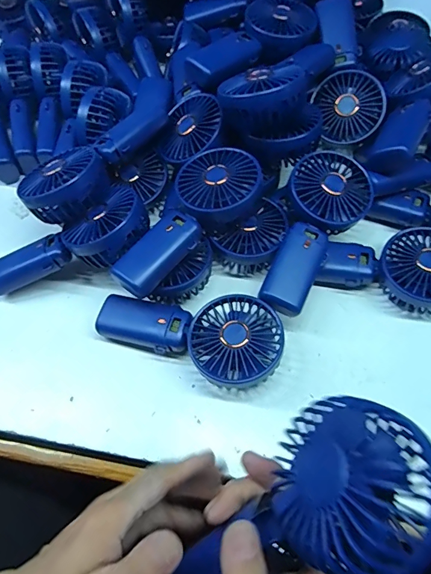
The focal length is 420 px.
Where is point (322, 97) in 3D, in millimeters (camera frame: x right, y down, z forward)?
(132, -232, 518)

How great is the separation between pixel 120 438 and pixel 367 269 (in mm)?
291

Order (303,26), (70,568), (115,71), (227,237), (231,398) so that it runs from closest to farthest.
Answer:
(70,568)
(231,398)
(227,237)
(303,26)
(115,71)

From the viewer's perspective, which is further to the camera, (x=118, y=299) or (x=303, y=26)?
(x=303, y=26)

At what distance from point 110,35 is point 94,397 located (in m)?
0.514

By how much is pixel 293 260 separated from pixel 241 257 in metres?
0.054

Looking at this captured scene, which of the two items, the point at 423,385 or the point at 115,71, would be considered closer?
the point at 423,385

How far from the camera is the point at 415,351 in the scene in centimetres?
42.0

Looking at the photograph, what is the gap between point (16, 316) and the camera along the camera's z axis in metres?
0.458

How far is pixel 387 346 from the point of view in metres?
0.423

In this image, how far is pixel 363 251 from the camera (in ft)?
1.445

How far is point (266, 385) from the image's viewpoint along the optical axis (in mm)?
402

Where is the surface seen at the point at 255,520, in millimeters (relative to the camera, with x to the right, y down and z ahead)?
(23, 135, 246)

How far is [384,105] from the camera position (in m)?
0.493

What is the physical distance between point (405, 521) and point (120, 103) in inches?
19.59

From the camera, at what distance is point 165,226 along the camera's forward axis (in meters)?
0.409

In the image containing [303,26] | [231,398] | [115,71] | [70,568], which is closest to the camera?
[70,568]

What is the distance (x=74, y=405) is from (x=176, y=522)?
14.6 cm

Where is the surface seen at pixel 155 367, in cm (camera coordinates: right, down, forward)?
(-6.0, 8.0, 41.8)

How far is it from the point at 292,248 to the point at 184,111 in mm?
211

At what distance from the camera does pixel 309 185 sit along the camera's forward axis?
0.433 m

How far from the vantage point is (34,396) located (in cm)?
41.0
